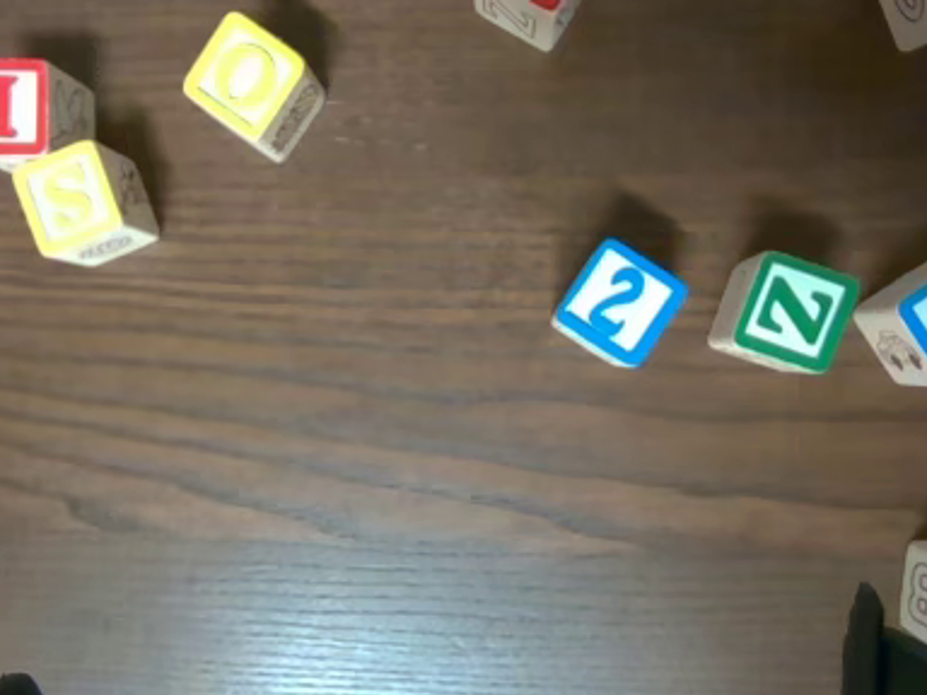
A gripper closing on the yellow-topped cube at (x=252, y=85) needs an opening of about 4 centimetres.
The yellow-topped cube at (x=252, y=85) lies at roughly 24 centimetres from the camera.
